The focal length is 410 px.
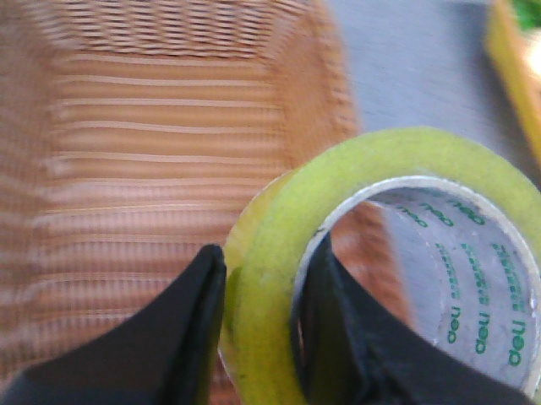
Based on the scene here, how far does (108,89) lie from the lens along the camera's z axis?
1.062 feet

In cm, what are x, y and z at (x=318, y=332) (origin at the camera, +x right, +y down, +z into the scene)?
(1.1, 3.6, 9.9)

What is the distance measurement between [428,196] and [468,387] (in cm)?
8.2

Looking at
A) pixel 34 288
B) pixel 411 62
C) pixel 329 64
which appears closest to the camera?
pixel 34 288

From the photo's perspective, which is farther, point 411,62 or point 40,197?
point 411,62

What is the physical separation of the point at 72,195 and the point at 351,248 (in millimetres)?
188

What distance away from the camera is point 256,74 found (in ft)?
1.161

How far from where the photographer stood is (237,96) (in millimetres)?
342

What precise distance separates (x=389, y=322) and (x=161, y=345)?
4.4 centimetres

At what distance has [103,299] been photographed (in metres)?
0.258

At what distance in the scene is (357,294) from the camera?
9.3 centimetres

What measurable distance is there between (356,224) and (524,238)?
5.16 inches

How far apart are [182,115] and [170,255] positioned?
11.3 cm

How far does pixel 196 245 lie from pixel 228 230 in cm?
2.4

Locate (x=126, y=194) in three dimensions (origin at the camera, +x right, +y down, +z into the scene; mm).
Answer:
(-101, 7, 290)

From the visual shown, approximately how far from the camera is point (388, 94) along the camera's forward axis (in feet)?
1.281

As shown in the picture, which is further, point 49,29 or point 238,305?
point 49,29

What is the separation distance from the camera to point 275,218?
0.366 feet

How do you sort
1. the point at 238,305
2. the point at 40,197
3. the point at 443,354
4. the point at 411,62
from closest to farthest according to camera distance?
1. the point at 443,354
2. the point at 238,305
3. the point at 40,197
4. the point at 411,62

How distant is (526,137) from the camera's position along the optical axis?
39.0 centimetres

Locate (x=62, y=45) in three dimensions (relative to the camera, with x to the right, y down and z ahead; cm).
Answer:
(-16.0, -10.6, 32.1)

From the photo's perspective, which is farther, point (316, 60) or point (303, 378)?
point (316, 60)

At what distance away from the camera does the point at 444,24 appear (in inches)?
17.75
